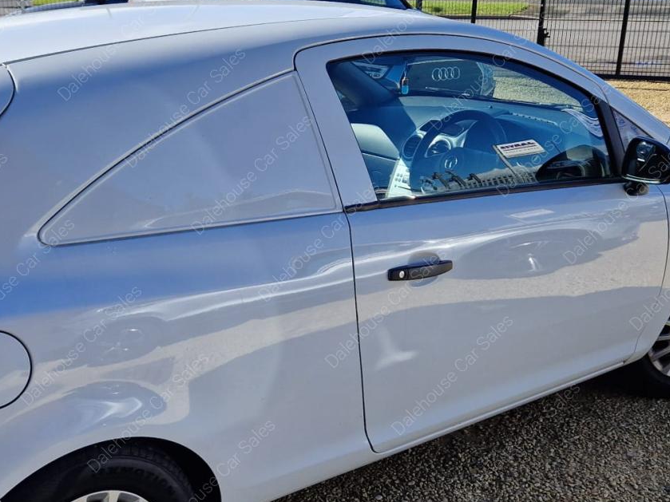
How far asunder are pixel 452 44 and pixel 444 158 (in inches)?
16.1

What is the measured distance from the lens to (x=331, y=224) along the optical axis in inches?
109

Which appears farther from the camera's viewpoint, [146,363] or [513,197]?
[513,197]

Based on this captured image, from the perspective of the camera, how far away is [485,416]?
3.41m

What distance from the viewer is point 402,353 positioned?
118 inches

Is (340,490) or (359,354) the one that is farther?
(340,490)

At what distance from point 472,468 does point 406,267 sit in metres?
1.21

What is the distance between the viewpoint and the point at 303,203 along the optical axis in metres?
2.76

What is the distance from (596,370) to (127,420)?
85.3 inches

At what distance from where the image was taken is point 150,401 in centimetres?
241

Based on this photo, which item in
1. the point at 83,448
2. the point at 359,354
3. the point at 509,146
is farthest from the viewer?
the point at 509,146

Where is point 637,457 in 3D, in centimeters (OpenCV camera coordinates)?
(124, 86, 387)

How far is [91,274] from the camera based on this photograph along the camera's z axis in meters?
2.32

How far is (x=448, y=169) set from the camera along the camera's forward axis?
3.25m

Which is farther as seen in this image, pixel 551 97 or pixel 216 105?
pixel 551 97

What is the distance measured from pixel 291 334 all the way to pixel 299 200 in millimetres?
404

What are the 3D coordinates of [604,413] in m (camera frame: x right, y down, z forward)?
(1.21, 0.74, 4.25)

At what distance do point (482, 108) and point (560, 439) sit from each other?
1451mm

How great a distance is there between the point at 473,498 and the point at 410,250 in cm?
115

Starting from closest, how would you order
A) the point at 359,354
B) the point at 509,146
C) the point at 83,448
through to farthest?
the point at 83,448
the point at 359,354
the point at 509,146

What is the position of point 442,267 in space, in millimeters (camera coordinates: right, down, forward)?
(341, 57, 3004)

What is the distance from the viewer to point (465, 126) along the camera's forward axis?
3.48 m

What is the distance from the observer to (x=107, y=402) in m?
2.32
